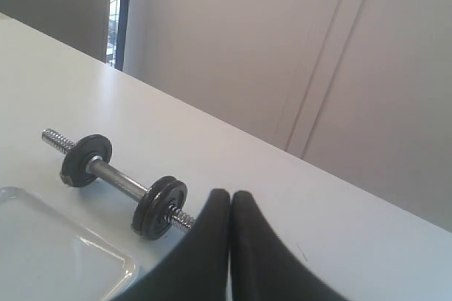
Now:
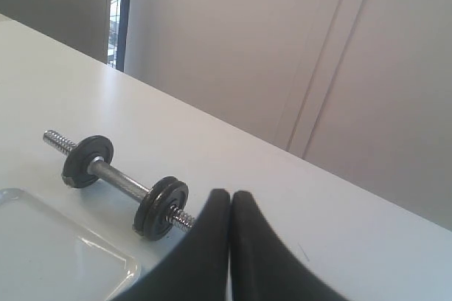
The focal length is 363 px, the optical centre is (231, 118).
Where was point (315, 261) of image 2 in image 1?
[313, 261]
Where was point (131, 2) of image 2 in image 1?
[130, 1]
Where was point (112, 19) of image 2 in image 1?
[111, 18]
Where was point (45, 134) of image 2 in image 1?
[43, 133]
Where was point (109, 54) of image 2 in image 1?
[108, 53]
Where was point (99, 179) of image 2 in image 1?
[98, 178]
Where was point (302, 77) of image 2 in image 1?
[301, 77]
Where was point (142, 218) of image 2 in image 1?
[141, 217]
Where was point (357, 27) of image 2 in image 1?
[356, 27]
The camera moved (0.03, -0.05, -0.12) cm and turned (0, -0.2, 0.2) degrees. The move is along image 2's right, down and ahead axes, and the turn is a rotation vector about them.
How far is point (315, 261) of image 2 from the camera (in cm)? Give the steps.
Same point in image 1: (313, 261)
Lens distortion: small
Without the rotation = (313, 261) rotated by (0, 0.2, -0.2) degrees = (315, 261)
Disparity in x = 315 - 315 = 0 px, too small to triangulate
Depth by eye: about 57.0 cm
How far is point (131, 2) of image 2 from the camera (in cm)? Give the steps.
Same point in image 1: (130, 1)
Lens distortion: small
Without the rotation = (130, 1) rotated by (0, 0.2, -0.2) degrees = (131, 1)
Disparity in y = 1 - 2 = -1 px, too small to triangulate
Depth by eye: about 154.7 cm
